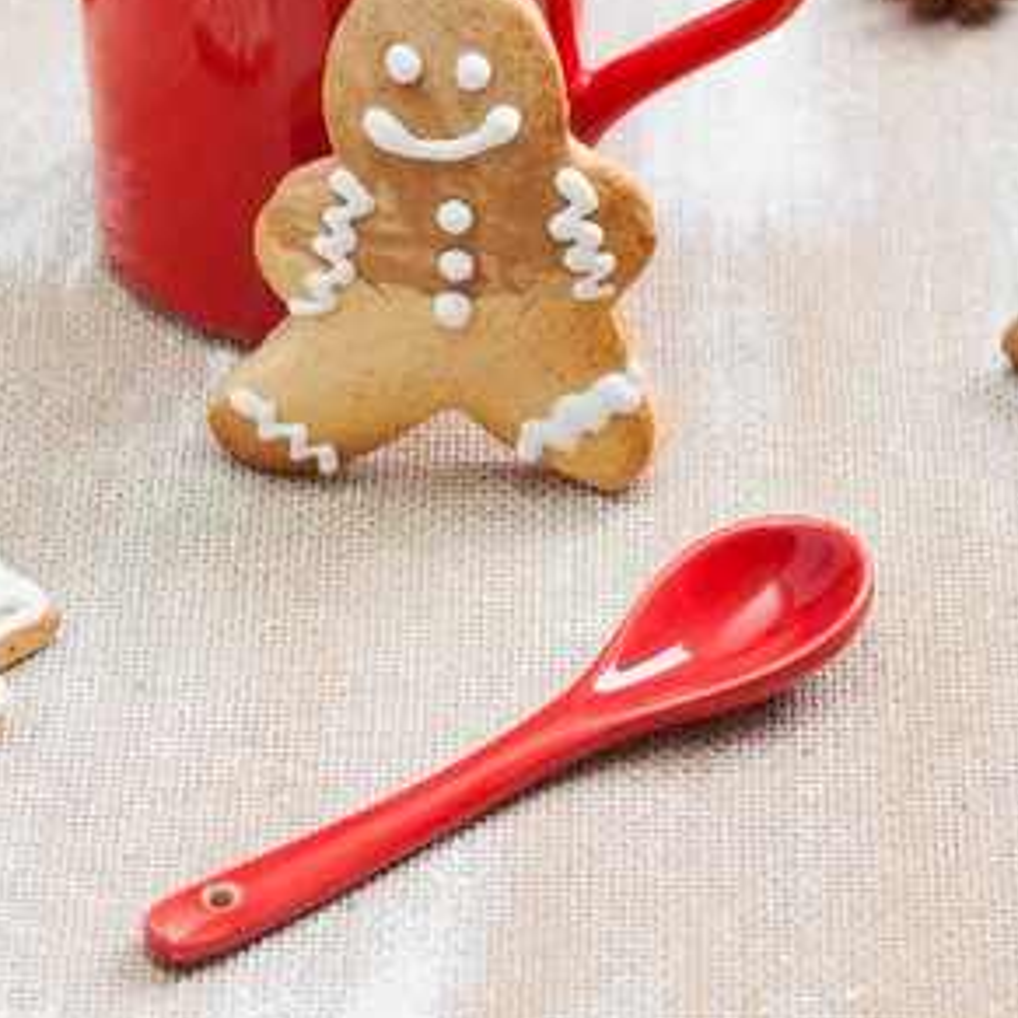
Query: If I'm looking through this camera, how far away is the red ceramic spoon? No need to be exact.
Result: 554 mm.
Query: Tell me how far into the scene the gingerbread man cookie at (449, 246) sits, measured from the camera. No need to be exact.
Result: 566 mm.
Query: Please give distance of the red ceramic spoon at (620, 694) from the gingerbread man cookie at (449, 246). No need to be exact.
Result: 67 mm.
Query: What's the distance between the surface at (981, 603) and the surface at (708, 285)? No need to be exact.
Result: 76 mm.
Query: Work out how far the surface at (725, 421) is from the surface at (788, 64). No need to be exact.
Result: 94 mm.
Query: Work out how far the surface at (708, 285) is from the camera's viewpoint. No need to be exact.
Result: 629 mm.
